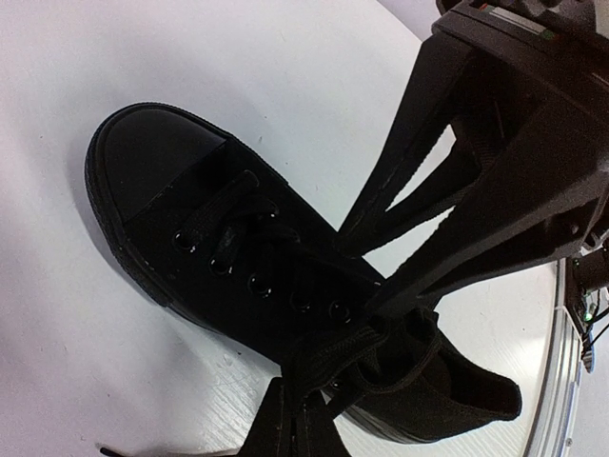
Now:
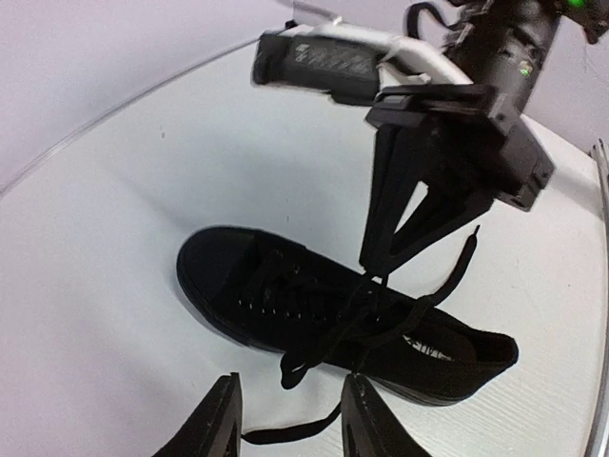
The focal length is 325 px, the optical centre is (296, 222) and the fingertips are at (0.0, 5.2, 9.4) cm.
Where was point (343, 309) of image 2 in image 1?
[341, 301]
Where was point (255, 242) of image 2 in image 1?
[224, 148]
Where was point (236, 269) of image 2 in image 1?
[186, 180]
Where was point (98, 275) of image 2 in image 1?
out of view
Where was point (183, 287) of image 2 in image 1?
[88, 181]
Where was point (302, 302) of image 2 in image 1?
[280, 268]
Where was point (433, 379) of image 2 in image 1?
[417, 417]
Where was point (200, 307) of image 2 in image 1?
[105, 224]
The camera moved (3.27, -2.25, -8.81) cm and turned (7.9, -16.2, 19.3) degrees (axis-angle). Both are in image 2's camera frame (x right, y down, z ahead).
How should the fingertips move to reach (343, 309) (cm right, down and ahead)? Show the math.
Same point in image 1: (341, 301)
Lens distortion: small
Corrected for the turn = (341, 301) rotated by (-7.9, 16.2, -19.3) degrees = (480, 321)
Disparity in x = 480 − 343 = 137 px
Pixels from centre = 480 − 296 = 184 px
Depth = (focal length × move right − pixels from centre × move ahead) ÷ disparity = (325 × 3.27 − 184 × (-8.81)) ÷ 137 = (1062.75 − (-1621.04)) ÷ 137 = 2683.79 ÷ 137 = 19.6 cm
Right of the camera ≈ 3.0 cm
Down from the camera ≈ 5.4 cm
Offset = (right, down, depth) − fingertips = (3.0, 5.4, 19.6) − (0.0, 5.2, 9.4) = (3.0, 0.2, 10.2) cm
Between the fingers? no
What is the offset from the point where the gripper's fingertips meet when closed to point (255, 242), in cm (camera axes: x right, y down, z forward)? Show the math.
Same point in image 1: (224, 148)
Lens distortion: small
Corrected for the turn = (224, 148) rotated by (-7.9, 16.2, -19.3) degrees = (304, 206)
Disparity in x = 304 − 255 = 49 px
Pixels from centre = 304 − 296 = 8 px
Depth = (focal length × move right − pixels from centre × move ahead) ÷ disparity = (325 × 3.27 − 8 × (-8.81)) ÷ 49 = (1062.75 − (-70.48)) ÷ 49 = 1133.23 ÷ 49 = 23.1 cm
Right of the camera = (x − centre x) × depth ÷ focal length = (255 − 296) × 23.1 ÷ 325 = -2.9 cm
Down from the camera = (y − centre y) × depth ÷ focal length = (242 − 222) × 23.1 ÷ 325 = 1.4 cm
Offset = (right, down, depth) − fingertips = (-2.9, 1.4, 23.1) − (0.0, 5.2, 9.4) = (-2.9, -3.8, 13.7) cm
Between the fingers? no
